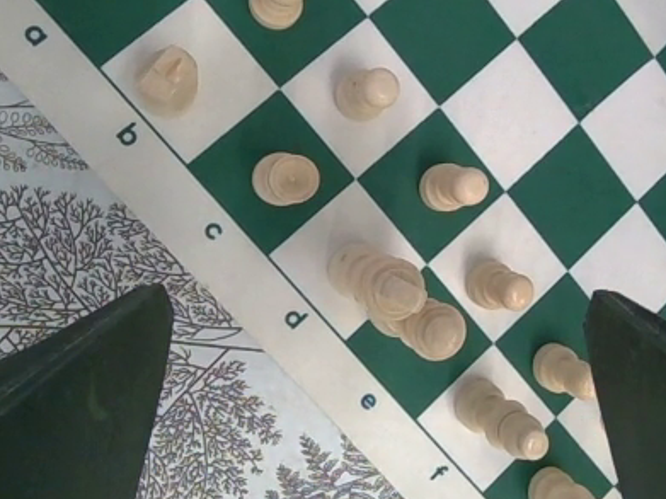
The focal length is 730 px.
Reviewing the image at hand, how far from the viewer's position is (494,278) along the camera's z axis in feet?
0.77

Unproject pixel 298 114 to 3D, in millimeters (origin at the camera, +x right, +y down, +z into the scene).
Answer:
(-10, -42, 229)

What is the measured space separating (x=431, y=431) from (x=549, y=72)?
0.13 m

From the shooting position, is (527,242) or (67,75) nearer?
(67,75)

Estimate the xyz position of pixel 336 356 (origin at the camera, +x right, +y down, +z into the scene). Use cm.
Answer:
(0.2, 3.4, 23.8)

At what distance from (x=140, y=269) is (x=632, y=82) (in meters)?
0.18

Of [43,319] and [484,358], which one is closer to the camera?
[43,319]

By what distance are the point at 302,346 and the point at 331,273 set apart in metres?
0.03

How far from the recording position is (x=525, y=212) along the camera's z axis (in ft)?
0.81

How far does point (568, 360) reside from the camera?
246mm

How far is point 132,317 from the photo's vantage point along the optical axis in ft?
0.42

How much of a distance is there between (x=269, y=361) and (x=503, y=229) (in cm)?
8.9

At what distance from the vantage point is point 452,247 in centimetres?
24.3

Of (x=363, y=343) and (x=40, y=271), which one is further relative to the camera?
(x=363, y=343)

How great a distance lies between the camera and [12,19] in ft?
0.69

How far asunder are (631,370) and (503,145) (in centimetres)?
13.5

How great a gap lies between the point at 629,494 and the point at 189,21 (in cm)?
17.4

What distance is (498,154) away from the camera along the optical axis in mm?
243

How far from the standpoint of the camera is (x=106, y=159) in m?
0.22

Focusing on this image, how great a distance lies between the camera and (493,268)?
239 mm

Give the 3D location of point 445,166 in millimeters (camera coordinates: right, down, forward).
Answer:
(36, -27, 230)
